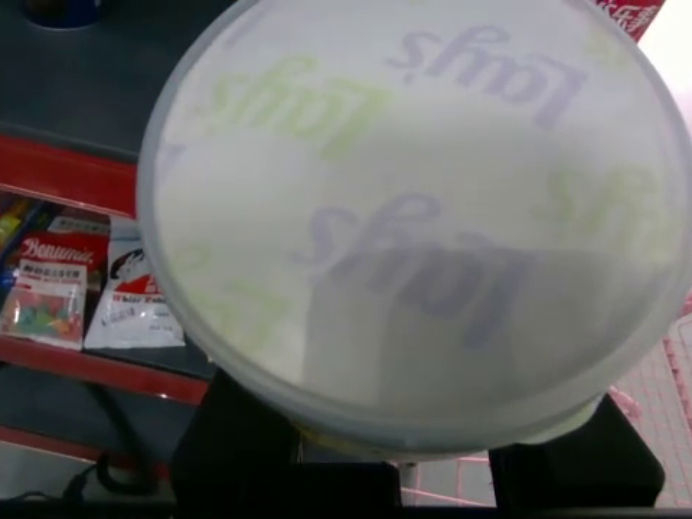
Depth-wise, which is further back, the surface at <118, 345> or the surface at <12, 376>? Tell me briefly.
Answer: The farther one is the surface at <12, 376>.
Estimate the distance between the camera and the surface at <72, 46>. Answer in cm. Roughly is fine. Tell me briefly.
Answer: The camera is 40 centimeters from the surface at <72, 46>.
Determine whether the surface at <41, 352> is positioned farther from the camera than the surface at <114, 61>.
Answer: yes
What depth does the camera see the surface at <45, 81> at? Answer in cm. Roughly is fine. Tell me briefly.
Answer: About 36 centimeters from the camera.
